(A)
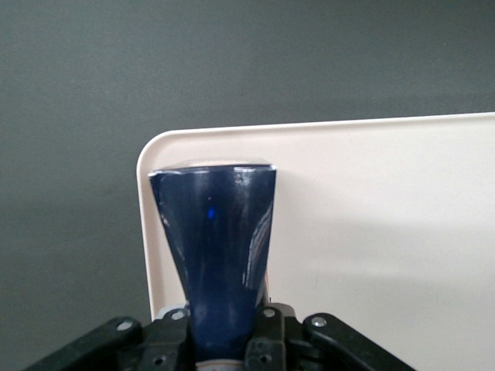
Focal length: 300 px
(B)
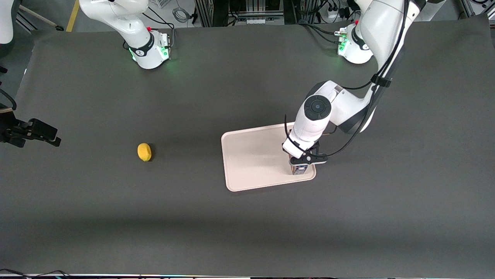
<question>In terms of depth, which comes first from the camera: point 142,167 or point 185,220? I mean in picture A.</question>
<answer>point 185,220</answer>
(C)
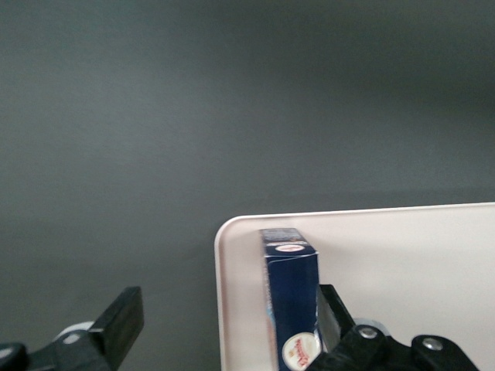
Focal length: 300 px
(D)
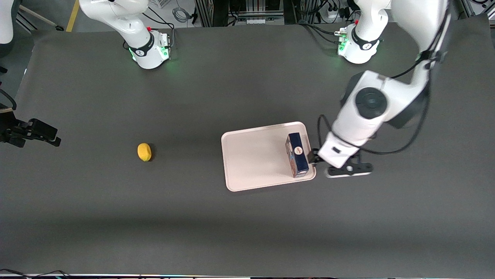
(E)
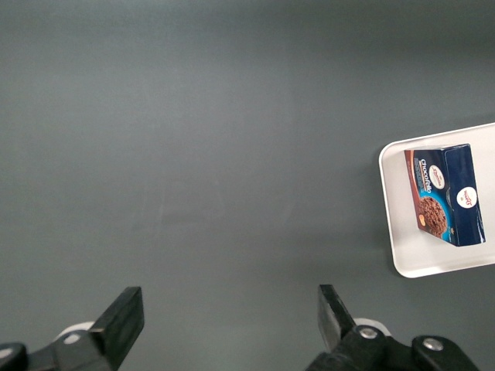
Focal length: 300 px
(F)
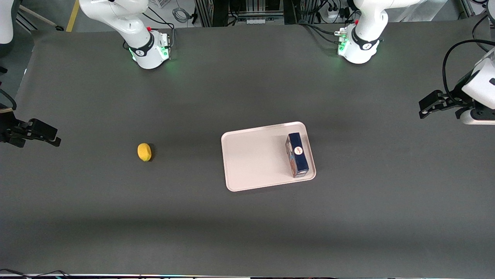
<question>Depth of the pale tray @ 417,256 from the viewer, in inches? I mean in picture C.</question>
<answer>15</answer>
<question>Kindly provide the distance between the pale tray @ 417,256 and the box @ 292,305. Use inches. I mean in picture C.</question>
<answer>9</answer>
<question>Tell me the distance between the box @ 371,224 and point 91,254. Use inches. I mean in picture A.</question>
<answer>10</answer>
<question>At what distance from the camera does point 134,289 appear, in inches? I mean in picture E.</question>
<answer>6</answer>
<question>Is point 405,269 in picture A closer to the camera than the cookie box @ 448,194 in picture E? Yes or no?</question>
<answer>Yes.</answer>
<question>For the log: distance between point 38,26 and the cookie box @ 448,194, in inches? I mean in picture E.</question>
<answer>30</answer>
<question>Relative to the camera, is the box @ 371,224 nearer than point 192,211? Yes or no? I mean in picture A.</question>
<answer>No.</answer>
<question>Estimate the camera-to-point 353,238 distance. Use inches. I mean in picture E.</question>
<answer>23</answer>
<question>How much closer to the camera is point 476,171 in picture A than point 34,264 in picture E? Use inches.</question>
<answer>13</answer>
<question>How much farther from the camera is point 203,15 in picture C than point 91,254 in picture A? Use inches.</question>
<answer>4</answer>
